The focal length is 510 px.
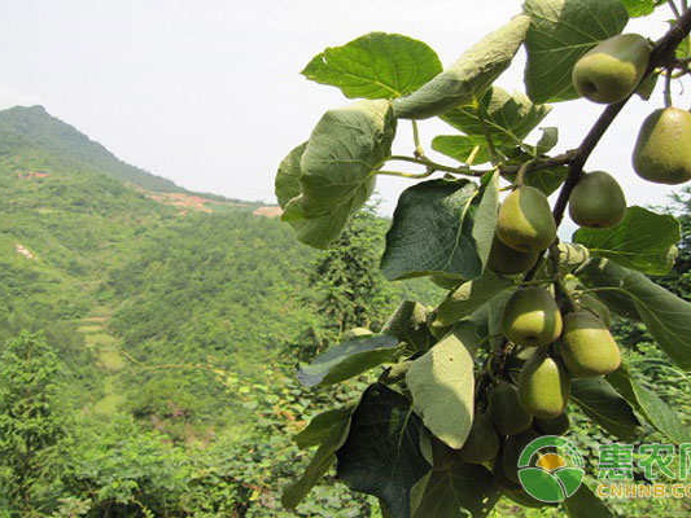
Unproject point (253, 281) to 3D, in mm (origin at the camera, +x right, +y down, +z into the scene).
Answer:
(-4558, 1122, 25244)

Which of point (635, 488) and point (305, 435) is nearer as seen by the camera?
point (305, 435)

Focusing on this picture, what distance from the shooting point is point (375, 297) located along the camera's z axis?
19.4 ft

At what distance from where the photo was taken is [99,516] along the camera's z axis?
548 centimetres

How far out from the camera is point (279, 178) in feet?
1.89

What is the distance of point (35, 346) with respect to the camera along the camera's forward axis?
21.1 ft

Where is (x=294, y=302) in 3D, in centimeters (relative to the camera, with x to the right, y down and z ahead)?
(-64, 55, 645)

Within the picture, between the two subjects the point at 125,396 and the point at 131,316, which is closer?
the point at 125,396

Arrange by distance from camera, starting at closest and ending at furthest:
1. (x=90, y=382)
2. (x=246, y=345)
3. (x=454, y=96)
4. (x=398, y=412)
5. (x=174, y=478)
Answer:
1. (x=454, y=96)
2. (x=398, y=412)
3. (x=174, y=478)
4. (x=246, y=345)
5. (x=90, y=382)

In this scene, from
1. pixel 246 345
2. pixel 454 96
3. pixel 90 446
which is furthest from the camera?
pixel 246 345

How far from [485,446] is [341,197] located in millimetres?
323

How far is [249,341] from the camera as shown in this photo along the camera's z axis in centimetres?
1939

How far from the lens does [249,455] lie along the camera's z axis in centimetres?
403

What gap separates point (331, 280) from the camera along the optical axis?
5844mm

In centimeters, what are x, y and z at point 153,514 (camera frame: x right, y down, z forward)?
(-198, 265, 527)

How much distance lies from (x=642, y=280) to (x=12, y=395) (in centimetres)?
685

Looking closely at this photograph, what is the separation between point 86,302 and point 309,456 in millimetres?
36723

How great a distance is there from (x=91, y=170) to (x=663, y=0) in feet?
214

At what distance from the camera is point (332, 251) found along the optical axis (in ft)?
19.6

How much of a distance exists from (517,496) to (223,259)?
30.6 m

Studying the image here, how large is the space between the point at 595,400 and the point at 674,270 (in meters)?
6.80

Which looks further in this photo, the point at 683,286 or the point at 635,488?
the point at 683,286

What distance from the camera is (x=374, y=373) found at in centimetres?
378
